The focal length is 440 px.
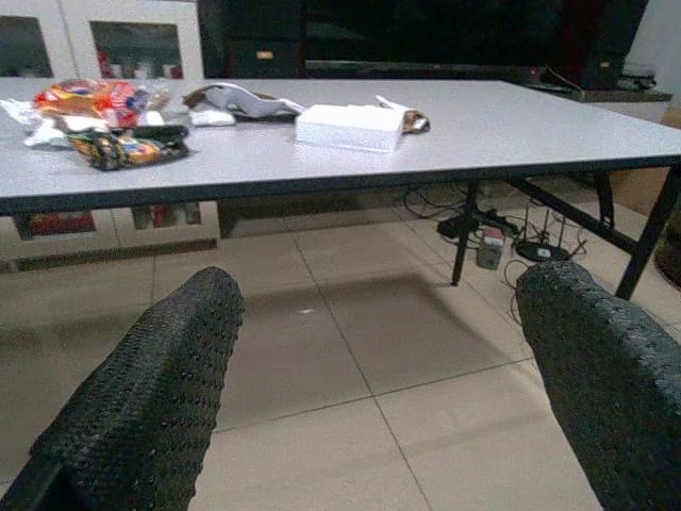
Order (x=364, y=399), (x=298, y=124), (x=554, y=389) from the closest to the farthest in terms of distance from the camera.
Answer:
(x=554, y=389)
(x=298, y=124)
(x=364, y=399)

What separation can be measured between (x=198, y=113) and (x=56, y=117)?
0.194 meters

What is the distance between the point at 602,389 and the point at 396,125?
23.11 inches

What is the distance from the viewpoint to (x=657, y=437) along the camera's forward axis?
2.37 inches

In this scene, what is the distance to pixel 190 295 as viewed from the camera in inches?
3.27

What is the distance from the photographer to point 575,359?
0.257 feet

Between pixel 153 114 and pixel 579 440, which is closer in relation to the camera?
pixel 579 440

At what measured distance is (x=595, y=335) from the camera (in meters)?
0.073

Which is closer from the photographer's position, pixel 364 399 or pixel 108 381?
pixel 108 381

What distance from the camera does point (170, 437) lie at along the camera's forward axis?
6.7 cm

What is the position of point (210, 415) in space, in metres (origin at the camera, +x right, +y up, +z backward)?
(-0.026, -0.031, -0.083)

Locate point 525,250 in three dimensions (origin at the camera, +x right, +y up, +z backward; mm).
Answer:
(737, 10, -1811)

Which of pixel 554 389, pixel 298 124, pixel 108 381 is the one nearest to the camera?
pixel 108 381

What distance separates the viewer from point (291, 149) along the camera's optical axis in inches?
23.54

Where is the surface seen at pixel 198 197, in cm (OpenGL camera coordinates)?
(-16.2, 6.1, -47.3)

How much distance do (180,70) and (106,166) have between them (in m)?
1.088

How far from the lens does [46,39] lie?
1213mm

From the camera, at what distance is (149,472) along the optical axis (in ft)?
0.203

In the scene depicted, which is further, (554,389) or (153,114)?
(153,114)

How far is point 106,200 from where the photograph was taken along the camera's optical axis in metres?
0.447

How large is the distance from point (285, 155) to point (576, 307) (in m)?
0.530

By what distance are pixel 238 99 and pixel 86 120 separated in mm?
221

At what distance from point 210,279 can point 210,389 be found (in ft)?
0.071
